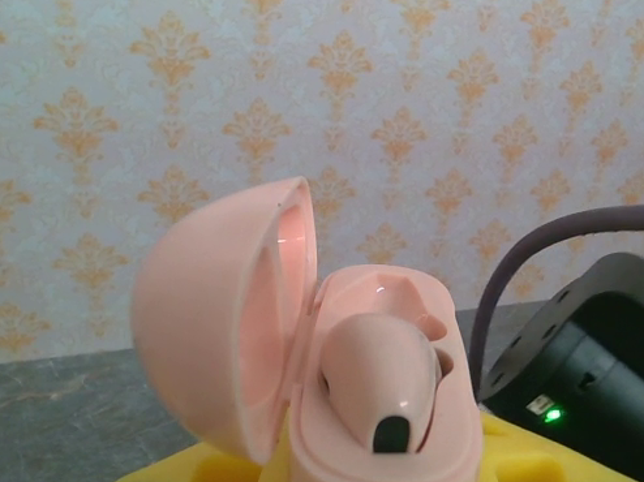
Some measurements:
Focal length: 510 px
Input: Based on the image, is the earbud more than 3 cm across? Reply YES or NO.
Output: NO
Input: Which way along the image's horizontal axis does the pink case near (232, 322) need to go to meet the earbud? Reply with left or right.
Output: right
